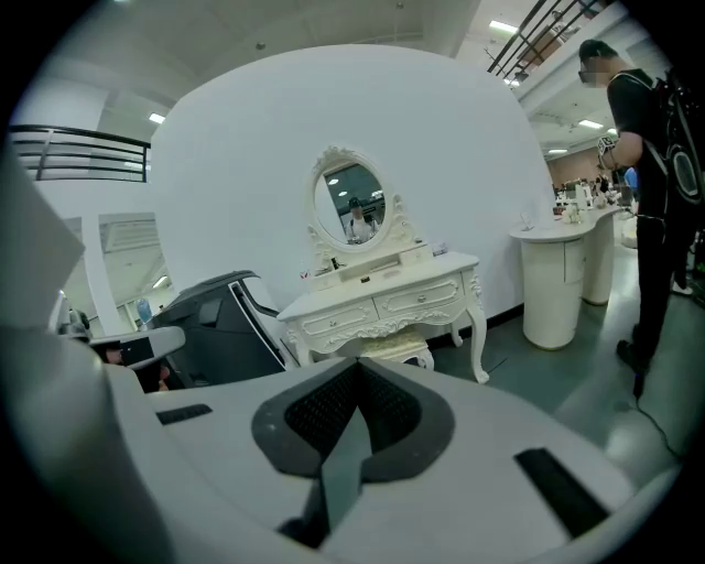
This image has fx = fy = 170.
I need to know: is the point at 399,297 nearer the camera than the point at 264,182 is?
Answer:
Yes
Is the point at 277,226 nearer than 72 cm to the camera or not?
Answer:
No
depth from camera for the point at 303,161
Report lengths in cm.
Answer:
About 92.9 cm
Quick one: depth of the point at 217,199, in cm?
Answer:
About 101.0 cm
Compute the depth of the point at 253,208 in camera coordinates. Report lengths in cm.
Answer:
About 101.5 cm
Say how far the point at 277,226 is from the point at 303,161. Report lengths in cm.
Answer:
About 46.6 cm
